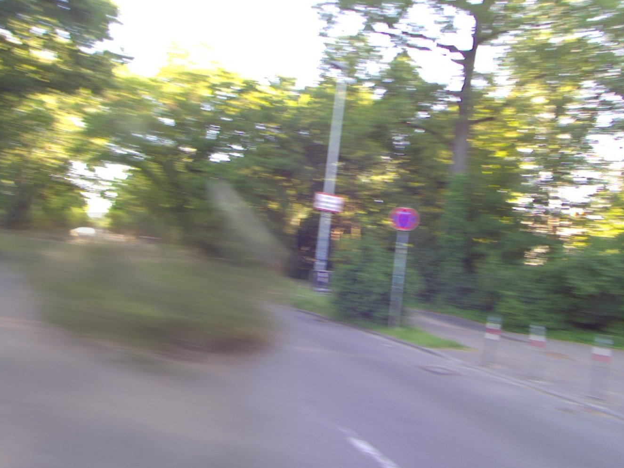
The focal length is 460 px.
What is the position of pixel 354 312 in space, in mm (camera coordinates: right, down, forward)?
(1204, 2123, 12810)

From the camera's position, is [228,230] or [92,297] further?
[228,230]

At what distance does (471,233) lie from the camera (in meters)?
19.3

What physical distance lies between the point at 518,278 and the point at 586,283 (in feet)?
8.32

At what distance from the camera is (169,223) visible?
48668 mm

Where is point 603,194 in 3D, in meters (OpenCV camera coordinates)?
(13.24, -1.73, 20.55)

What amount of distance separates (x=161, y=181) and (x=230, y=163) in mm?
19353

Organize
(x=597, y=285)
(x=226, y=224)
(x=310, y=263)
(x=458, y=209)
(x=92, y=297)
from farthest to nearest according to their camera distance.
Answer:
(x=310, y=263) > (x=226, y=224) > (x=458, y=209) > (x=597, y=285) > (x=92, y=297)

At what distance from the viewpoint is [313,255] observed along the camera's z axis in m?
35.7

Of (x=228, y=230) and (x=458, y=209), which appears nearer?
(x=458, y=209)

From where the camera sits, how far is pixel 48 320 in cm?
808

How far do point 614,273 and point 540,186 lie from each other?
6428 mm

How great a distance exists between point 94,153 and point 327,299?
99.4ft

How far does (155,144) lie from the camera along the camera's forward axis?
42427 mm

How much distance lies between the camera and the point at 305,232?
131ft

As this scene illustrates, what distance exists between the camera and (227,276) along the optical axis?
44.5 ft

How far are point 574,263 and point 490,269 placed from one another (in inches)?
111

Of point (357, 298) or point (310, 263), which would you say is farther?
point (310, 263)

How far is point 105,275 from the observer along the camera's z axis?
19.9 metres

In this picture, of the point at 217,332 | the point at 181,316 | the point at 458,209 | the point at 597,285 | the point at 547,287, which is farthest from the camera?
the point at 458,209

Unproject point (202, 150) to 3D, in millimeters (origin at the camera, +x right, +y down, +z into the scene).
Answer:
(-6987, -5092, 30537)

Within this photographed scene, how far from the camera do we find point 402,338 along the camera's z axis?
36.7ft

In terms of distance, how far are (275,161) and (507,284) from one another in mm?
14892
